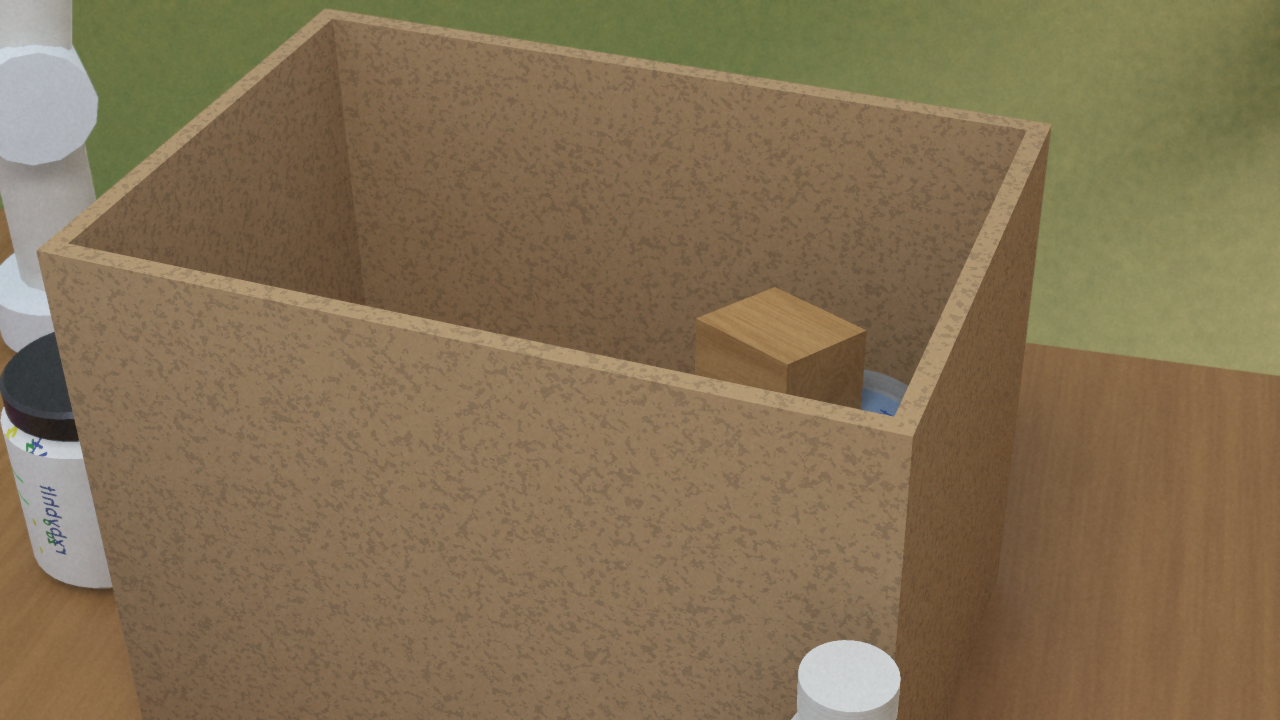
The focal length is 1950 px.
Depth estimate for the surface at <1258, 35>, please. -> 279.2 cm
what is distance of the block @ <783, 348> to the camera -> 69.9 cm
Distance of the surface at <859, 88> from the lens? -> 267.7 cm
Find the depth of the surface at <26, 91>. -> 90.0 cm
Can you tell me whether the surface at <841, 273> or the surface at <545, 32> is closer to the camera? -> the surface at <841, 273>
